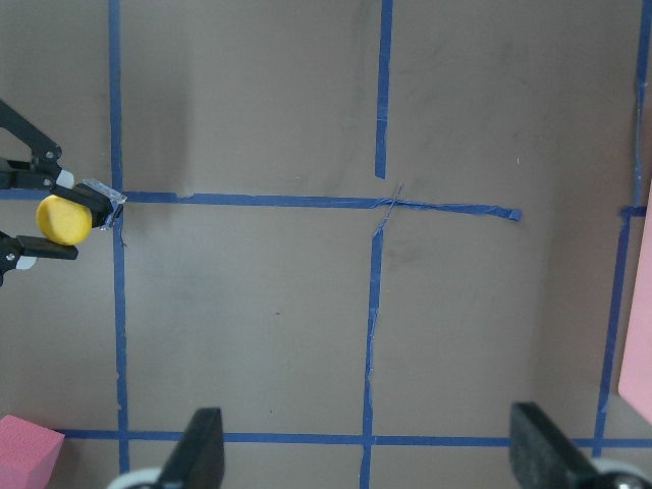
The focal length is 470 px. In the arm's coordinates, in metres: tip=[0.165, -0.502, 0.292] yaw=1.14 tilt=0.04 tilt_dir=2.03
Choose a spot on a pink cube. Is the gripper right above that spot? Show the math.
Pink cube: at (31, 447)
Where the gripper would land: (335, 284)
Offset right in the picture: about -0.285 m
Offset up in the picture: about -0.143 m
Picture right, in the arm's axes = (cos(yaw), sin(yaw)) = (cos(1.14), sin(1.14)) = (0.418, 0.909)
Picture up, in the arm's axes = (-sin(yaw), cos(yaw)) = (-0.909, 0.418)
Move = offset right * picture right + offset up * picture up = -0.285 * (0.418, 0.909) + (-0.143) * (-0.909, 0.418) = (0.011, -0.319) m
Target = tip + move = (0.165, -0.502) + (0.011, -0.319) = (0.176, -0.821) m
Distance to move = sqrt(0.011^2 + (-0.319)^2) = 0.319 m
Lined up (within 0.02 m)? 0.319 >= 0.02, so no
